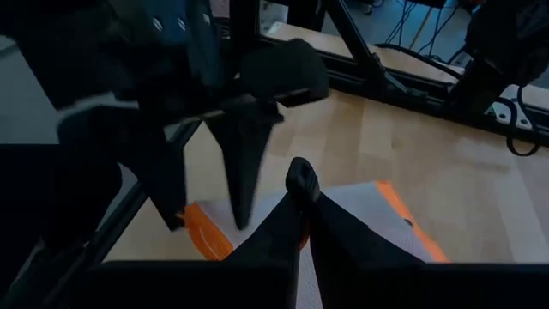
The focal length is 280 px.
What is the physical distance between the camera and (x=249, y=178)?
0.182 metres

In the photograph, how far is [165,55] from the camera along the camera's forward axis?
140 millimetres

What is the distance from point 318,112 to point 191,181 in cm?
20.3

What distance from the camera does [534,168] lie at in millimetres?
375

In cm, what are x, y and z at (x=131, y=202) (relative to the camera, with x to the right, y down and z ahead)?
(-14.6, 4.7, 27.8)

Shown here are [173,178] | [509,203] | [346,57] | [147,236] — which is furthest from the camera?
[346,57]

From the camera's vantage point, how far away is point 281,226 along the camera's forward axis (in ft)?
0.244

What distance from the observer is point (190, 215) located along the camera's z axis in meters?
0.209

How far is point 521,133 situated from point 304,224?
474 mm

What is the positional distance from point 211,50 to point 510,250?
35.3 cm

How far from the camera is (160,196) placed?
7.56 inches

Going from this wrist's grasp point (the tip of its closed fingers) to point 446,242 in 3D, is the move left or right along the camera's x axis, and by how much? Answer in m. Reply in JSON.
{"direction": "right", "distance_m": 0.167}

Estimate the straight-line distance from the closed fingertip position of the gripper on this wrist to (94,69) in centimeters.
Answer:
10.8

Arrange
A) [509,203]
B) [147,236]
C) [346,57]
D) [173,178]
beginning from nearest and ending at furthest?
[173,178] → [147,236] → [509,203] → [346,57]

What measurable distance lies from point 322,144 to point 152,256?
0.230 m

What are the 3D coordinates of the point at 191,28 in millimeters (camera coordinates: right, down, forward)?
(-49, -74, 161)

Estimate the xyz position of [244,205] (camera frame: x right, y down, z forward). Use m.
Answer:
(-0.021, 0.032, 0.181)

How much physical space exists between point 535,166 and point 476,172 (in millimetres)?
99

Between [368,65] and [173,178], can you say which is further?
[368,65]

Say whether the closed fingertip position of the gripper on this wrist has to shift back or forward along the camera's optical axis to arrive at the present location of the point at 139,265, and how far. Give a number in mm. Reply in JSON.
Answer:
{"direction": "back", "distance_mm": 74}

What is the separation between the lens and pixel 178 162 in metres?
0.214

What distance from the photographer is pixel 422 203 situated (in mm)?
317

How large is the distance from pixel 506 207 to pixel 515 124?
154mm

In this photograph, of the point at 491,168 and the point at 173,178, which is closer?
the point at 173,178

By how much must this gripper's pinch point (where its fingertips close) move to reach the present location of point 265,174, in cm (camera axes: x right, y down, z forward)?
(-2.3, 0.3, 21.0)

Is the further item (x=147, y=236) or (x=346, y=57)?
(x=346, y=57)

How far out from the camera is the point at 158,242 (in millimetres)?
256
